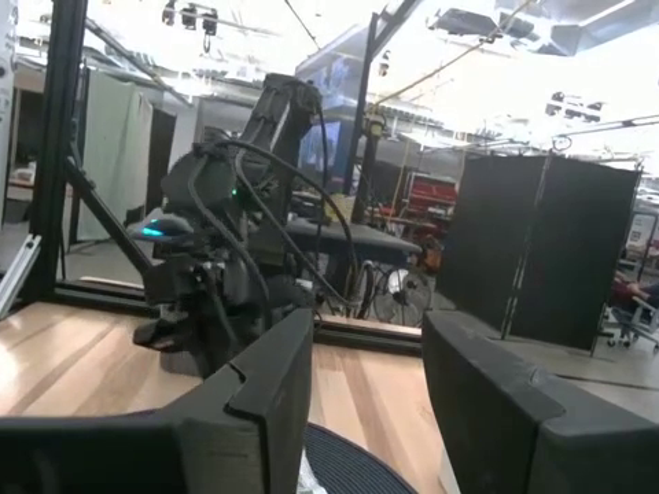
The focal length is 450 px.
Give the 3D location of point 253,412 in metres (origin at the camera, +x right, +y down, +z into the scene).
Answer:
(-0.010, 0.022, 0.059)

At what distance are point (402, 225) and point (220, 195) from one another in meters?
4.58

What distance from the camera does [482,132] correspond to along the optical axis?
4746 mm

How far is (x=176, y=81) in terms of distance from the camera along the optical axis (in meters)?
4.72

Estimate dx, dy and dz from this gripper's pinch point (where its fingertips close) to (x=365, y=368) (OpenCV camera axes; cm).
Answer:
(4.9, 17.5, 60.5)

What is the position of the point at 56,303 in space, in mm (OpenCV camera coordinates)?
(-452, 94, 729)

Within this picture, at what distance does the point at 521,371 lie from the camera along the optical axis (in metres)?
0.07

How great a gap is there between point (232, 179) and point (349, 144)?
2.258ft

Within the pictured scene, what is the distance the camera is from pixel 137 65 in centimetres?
459.1

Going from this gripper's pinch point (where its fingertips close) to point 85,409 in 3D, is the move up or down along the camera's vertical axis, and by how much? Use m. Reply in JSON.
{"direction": "down", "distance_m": 0.151}

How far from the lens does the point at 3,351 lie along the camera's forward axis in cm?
54.0

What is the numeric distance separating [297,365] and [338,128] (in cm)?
103.4

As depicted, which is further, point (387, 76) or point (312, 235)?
point (387, 76)

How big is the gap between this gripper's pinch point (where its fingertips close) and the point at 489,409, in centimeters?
4.1

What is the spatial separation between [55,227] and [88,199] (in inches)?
2.77

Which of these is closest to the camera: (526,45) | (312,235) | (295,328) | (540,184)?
(295,328)

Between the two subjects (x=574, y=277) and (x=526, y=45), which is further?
(x=526, y=45)

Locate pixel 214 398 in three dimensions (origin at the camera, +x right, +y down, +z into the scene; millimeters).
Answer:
(-16, 22, 63)

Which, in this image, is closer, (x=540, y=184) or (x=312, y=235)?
(x=312, y=235)

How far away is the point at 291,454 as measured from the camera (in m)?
0.08

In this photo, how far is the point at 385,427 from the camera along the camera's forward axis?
0.54 meters

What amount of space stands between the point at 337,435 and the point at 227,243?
251mm

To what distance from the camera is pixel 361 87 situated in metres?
1.05

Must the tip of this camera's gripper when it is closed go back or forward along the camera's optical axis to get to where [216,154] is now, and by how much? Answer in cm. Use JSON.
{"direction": "forward", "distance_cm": 30.7}

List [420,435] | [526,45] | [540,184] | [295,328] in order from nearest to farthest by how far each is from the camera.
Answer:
[295,328], [420,435], [540,184], [526,45]

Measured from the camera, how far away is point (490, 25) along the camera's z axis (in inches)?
177.66

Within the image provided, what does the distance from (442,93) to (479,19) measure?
0.78 meters
